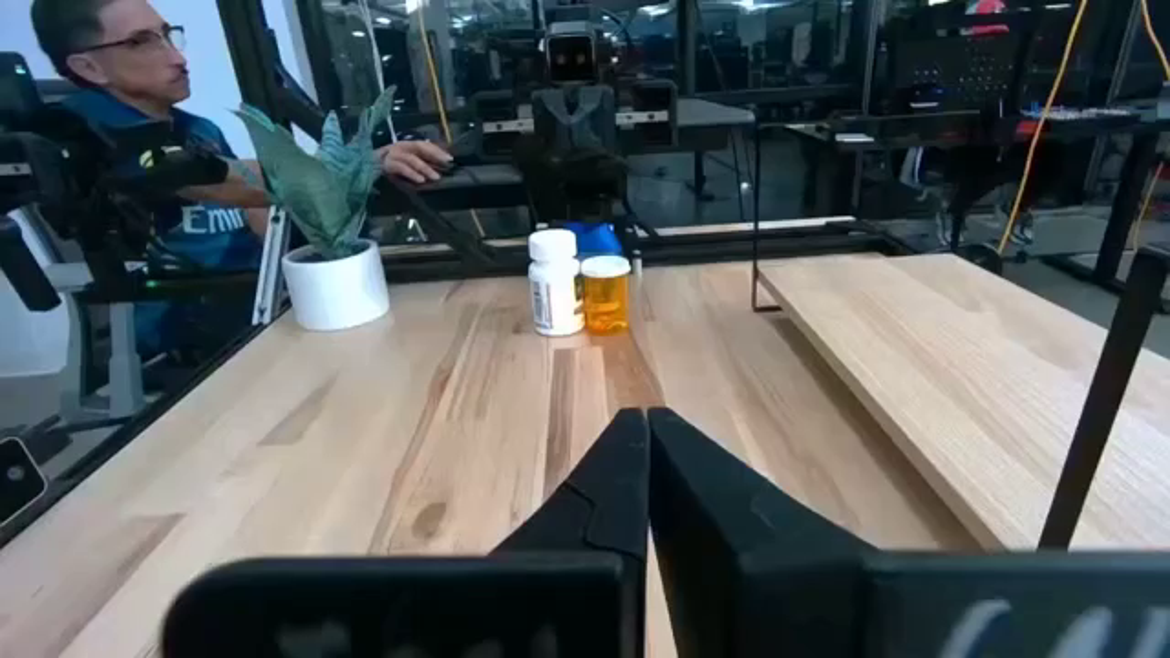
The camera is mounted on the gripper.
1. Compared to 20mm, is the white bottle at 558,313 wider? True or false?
True.
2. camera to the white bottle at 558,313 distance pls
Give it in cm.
Approx. 56.2cm.
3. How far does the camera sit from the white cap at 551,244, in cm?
Approx. 53.6cm.
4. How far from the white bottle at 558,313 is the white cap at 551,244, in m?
Approx. 0.067m.
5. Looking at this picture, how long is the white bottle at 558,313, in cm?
Approx. 9.9cm.
